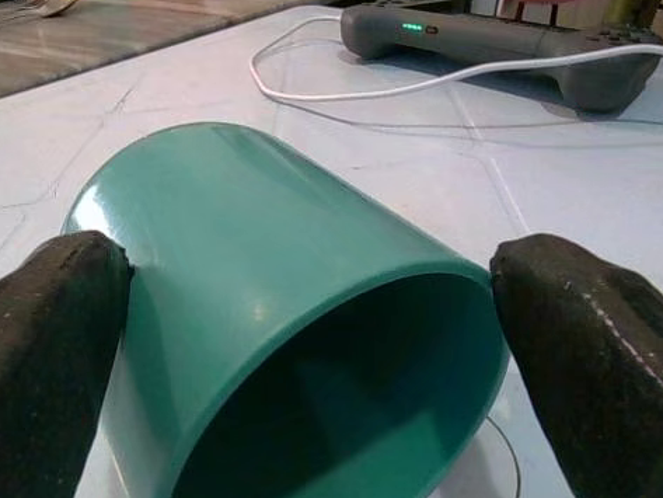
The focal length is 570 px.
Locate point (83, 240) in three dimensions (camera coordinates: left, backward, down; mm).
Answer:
(38, -85, -1)

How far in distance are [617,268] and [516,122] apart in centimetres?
25.3

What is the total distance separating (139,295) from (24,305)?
2.8 centimetres

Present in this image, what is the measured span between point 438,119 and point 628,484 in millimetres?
272

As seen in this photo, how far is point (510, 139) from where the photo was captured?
0.29 m

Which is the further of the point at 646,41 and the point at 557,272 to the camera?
the point at 646,41

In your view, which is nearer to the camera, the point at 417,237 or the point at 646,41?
the point at 417,237

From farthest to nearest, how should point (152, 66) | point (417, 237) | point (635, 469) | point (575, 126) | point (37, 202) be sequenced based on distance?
1. point (152, 66)
2. point (575, 126)
3. point (37, 202)
4. point (417, 237)
5. point (635, 469)

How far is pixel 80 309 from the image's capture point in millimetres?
76

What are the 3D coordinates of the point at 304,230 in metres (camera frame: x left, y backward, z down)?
(0.005, -0.095, -0.003)

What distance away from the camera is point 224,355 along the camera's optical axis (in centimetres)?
7.5

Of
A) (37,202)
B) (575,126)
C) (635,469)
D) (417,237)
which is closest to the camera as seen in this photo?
(635,469)

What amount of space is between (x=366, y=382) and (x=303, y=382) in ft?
0.05

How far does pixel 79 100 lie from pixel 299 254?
33.8 cm

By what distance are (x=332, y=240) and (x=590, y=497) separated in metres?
0.05

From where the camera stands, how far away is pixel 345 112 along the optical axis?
13.00 inches

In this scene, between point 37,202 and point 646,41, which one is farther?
point 646,41

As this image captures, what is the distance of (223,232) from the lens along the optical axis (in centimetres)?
9.8

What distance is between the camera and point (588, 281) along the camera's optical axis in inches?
2.92

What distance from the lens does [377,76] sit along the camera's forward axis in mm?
378

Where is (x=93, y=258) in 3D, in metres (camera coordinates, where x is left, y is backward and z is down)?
(0.036, -0.083, 0.001)

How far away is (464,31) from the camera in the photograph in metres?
0.35

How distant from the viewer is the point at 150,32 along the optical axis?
1.583ft
